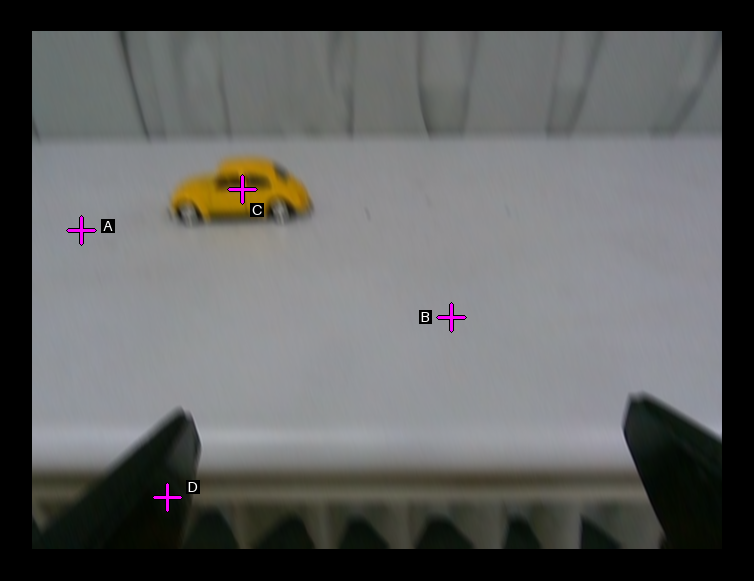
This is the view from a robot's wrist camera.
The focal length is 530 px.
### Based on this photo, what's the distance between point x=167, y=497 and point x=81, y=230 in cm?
approx 45.9 centimeters

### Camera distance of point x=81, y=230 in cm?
46.9 centimeters from the camera.

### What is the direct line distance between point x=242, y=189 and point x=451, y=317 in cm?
I'd say 22.6 centimeters.

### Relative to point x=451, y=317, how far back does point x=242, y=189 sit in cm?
Depth difference is 10.3 centimeters.

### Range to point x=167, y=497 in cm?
About 8.5 centimeters from the camera.

